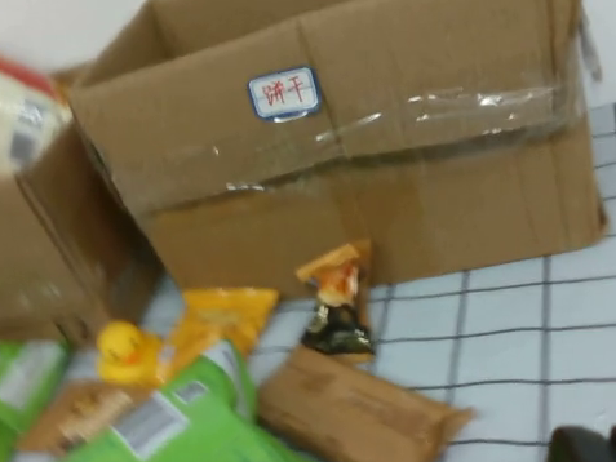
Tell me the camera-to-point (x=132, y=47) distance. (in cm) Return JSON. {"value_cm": 55.0}
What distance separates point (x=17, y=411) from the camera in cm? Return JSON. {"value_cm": 49.7}
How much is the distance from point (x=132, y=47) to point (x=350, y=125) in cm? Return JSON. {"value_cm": 19.8}
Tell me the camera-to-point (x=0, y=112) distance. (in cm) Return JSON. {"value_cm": 57.1}
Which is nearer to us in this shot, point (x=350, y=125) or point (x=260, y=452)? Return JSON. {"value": "point (x=260, y=452)"}
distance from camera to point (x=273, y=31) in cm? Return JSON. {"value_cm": 41.5}
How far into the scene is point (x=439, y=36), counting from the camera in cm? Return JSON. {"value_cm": 39.9}
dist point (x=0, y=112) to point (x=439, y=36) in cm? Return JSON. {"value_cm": 33.6}
